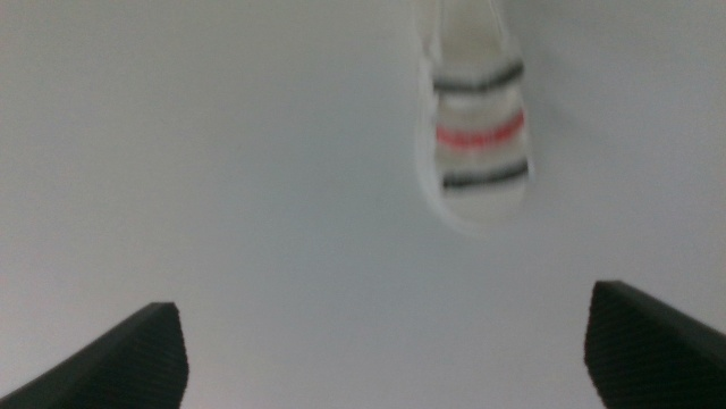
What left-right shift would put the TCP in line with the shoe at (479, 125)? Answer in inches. right: 2.1 inches
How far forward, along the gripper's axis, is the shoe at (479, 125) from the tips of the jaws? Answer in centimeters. 15.1 centimeters
